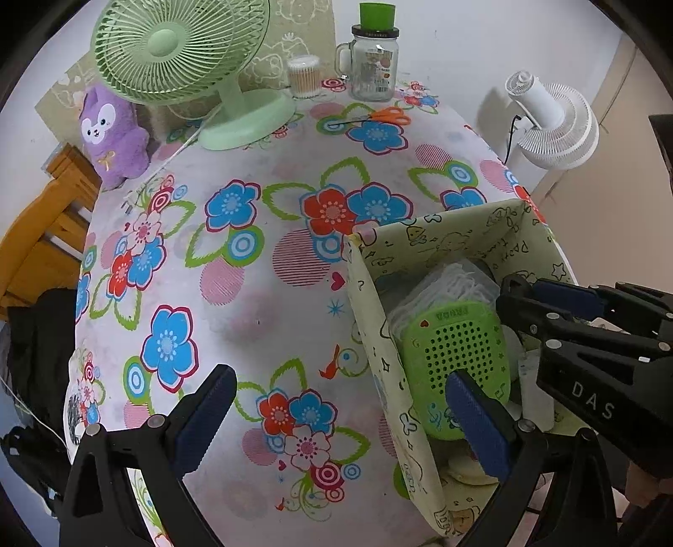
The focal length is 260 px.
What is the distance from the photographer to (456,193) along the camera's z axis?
27.7 centimetres

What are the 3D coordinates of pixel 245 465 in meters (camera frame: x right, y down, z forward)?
(-0.088, 0.160, 0.191)

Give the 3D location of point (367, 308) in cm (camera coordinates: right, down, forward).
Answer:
(1.5, 0.8, 13.7)

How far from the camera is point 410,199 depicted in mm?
274

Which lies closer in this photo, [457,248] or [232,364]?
[457,248]

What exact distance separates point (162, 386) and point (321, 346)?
18.0 centimetres

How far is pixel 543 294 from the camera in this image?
5.29 inches

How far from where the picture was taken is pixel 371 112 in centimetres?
33.9

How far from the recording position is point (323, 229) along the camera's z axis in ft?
0.869

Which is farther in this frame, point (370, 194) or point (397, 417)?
point (370, 194)

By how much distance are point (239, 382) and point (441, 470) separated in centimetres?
19.3

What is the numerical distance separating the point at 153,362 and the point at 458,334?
0.968 feet

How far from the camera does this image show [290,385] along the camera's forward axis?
216 mm

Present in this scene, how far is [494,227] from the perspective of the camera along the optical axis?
17.1cm

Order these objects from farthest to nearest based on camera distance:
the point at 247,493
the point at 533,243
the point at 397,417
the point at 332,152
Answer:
the point at 332,152
the point at 247,493
the point at 533,243
the point at 397,417

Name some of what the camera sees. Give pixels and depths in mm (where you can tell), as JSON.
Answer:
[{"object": "green lid", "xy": [378, 17]}, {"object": "pale green cartoon-print storage box", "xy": [441, 240], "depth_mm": 167}, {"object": "green desk fan", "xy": [181, 54]}, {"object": "green perforated panda case", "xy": [454, 349], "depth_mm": 151}, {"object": "purple plush toy", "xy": [113, 135]}, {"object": "cotton-swab tub", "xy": [305, 75], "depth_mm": 320}]

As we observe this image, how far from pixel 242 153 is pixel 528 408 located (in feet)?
1.448

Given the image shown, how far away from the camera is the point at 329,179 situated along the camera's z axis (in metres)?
0.288
